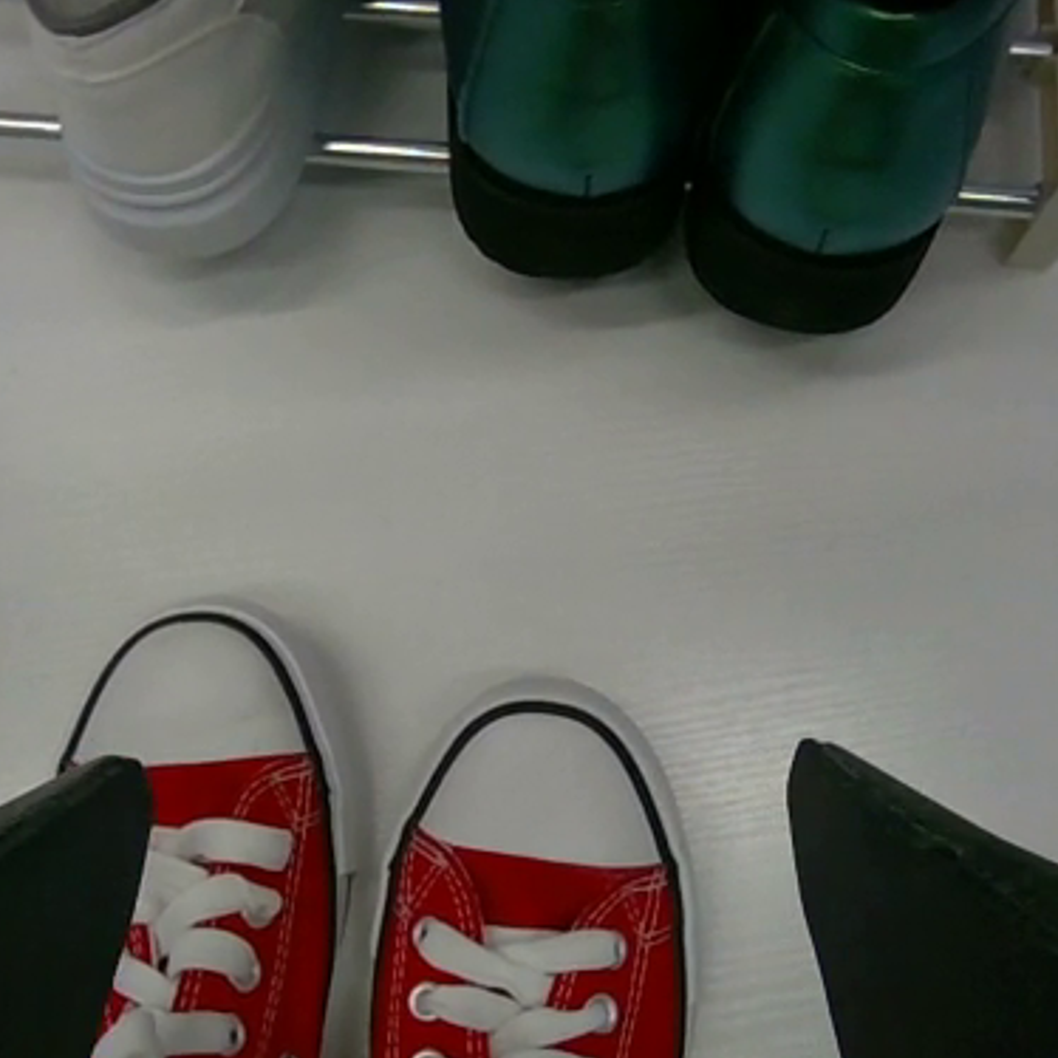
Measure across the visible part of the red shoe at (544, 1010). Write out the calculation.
Physical size ≈ 8.1 cm
Opposite edges: (377, 981), (684, 1035)
Size in the image = √((684 − 377)² + (1035 − 981)²) = 312 px
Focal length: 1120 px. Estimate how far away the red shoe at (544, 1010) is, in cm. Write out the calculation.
Distance = focal length × physical size ÷ size in the image = 1120 × 8.1 ÷ 312 = 29.1 cm
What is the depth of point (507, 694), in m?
0.310
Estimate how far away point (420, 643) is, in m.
0.351
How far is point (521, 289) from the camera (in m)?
0.381
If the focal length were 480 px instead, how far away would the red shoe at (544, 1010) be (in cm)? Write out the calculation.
Distance = focal length × physical size ÷ size in the image = 480 × 8.1 ÷ 312 = 12.5 cm
